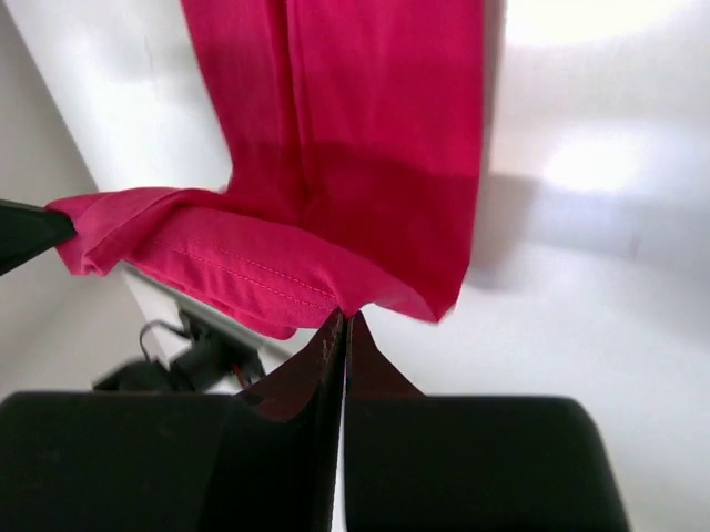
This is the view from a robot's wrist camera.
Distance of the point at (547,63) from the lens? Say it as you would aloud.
one hundred sixty-three millimetres
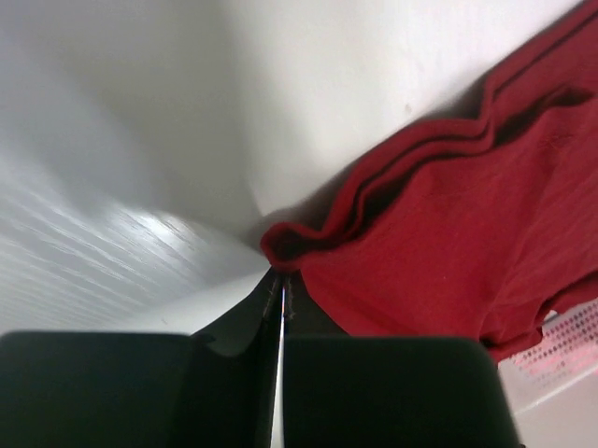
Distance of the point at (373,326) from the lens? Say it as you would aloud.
two hundred three millimetres
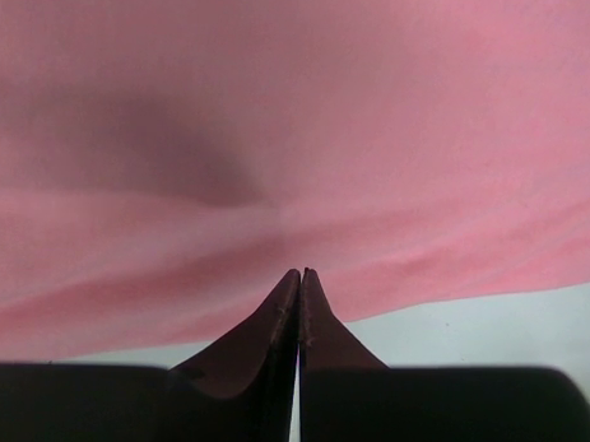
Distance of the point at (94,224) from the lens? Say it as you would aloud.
one hundred forty-four millimetres
